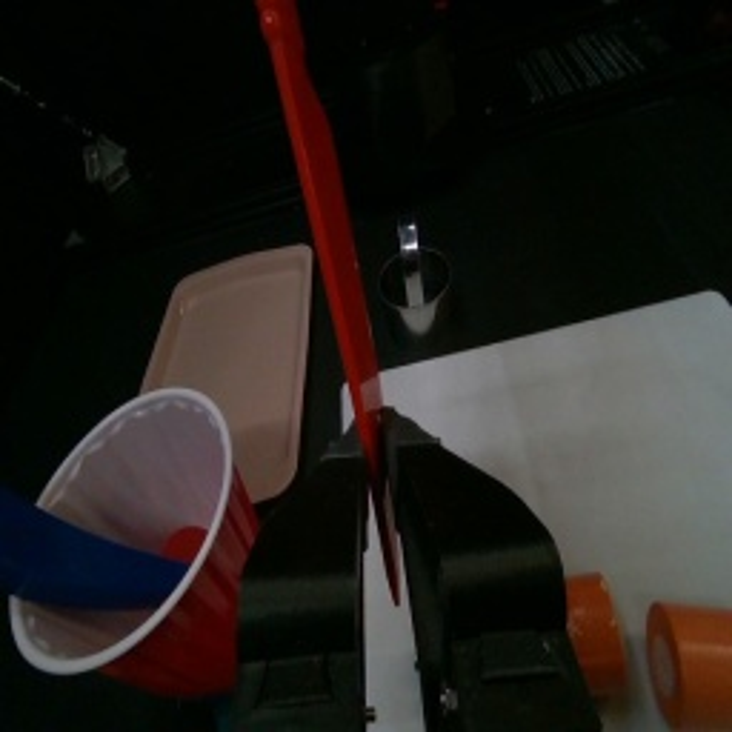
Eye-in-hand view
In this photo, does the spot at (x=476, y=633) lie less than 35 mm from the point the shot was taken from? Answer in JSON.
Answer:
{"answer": false}
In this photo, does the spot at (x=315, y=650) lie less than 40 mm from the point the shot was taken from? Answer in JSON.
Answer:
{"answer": false}
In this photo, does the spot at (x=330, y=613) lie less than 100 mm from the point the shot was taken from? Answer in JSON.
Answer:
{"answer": true}
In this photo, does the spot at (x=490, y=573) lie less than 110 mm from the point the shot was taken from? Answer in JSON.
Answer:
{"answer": true}
